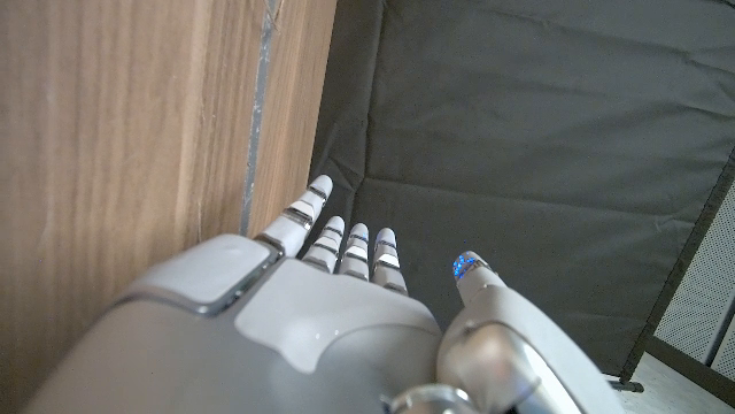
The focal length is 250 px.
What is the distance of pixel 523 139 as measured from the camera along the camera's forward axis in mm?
490

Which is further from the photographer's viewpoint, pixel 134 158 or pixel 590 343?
pixel 590 343

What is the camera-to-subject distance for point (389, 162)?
0.489 metres

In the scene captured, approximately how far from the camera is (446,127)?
479mm

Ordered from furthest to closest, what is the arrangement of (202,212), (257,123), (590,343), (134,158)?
(590,343) > (257,123) > (202,212) > (134,158)

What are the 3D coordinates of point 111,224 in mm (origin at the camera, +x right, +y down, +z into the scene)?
(-106, 3, 104)

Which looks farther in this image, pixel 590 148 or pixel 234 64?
pixel 590 148

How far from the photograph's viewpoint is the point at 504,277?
55.5 cm

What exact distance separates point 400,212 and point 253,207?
318 millimetres

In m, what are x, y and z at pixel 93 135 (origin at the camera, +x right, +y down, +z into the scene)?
(-0.099, -0.026, 0.091)

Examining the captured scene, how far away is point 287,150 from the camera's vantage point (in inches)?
12.59

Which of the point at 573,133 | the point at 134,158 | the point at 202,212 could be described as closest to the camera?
the point at 134,158

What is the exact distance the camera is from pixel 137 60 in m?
0.101

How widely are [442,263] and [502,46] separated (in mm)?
390

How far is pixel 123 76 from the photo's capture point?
0.097 meters

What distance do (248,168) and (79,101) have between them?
0.135 m

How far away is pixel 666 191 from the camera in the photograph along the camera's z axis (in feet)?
1.719

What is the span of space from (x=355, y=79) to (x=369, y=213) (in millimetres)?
227

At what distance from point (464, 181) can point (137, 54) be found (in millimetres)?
488

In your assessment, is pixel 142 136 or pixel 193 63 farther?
pixel 193 63

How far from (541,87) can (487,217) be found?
240 millimetres

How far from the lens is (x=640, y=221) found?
0.536m

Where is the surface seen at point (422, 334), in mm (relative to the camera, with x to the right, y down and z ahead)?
(13, 29, 67)
